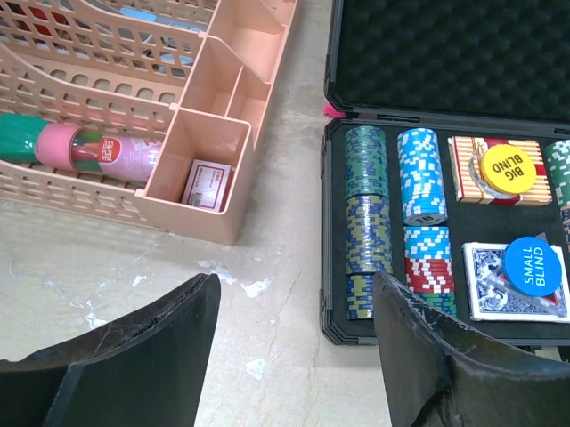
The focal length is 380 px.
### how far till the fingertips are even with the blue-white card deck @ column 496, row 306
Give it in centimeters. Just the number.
7.6

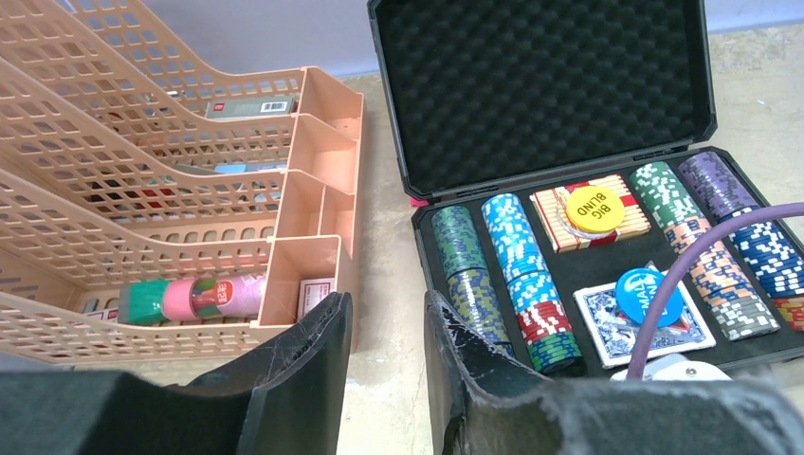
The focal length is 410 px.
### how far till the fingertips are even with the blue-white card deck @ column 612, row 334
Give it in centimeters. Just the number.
7.7

